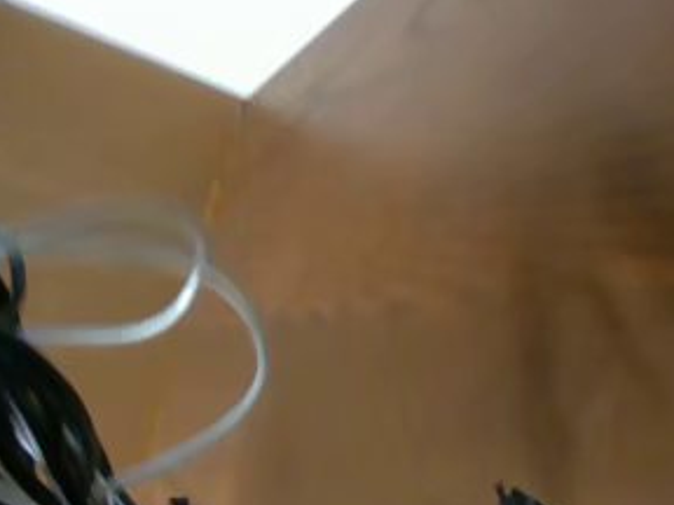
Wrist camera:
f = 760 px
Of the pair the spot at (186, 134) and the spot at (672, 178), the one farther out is the spot at (186, 134).
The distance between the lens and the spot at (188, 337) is 97.6 centimeters.
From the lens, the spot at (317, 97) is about 81.6 centimeters away.
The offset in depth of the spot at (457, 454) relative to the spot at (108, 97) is -64.9 centimeters.
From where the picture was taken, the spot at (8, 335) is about 23.6 centimeters away.
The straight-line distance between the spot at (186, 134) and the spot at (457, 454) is 79.2 centimeters.
